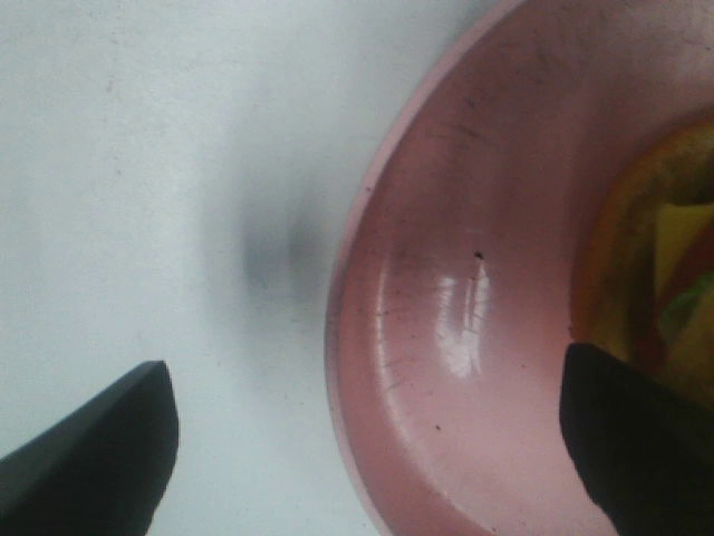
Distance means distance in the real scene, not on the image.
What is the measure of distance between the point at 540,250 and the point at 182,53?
0.10 meters

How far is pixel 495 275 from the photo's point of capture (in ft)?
0.49

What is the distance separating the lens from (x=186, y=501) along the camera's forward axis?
7.20 inches

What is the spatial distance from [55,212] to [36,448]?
92 mm

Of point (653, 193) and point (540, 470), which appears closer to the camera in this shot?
point (653, 193)

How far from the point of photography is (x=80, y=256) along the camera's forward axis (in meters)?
0.15

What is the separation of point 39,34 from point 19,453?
0.11 metres

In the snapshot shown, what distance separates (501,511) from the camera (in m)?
0.17

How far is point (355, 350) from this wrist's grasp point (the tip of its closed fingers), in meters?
0.04

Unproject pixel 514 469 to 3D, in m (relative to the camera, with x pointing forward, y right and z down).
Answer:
(0.167, 0.047, 0.066)

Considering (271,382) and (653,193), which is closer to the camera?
(653,193)

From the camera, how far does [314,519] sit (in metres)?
0.19

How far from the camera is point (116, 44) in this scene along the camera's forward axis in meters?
0.14

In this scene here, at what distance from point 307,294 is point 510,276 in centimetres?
5.8

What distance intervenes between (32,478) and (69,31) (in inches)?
4.32

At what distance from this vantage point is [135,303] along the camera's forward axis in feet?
0.53

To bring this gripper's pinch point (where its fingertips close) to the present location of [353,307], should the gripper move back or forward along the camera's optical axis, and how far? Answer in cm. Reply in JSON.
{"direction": "forward", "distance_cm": 3.4}

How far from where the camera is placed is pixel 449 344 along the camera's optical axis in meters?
0.16

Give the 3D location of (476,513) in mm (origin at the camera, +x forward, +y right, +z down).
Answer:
(171, 36, 80)

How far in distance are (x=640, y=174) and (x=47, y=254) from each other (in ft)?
0.52

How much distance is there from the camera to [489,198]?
145 mm

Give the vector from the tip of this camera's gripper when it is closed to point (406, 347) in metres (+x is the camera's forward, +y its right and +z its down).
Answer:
(0.036, 0.013, -0.003)

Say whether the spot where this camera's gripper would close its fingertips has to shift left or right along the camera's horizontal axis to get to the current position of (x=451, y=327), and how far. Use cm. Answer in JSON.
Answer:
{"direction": "right", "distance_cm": 2.6}

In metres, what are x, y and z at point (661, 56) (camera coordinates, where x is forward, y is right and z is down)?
(0.135, 0.073, -0.046)

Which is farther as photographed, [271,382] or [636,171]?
[271,382]
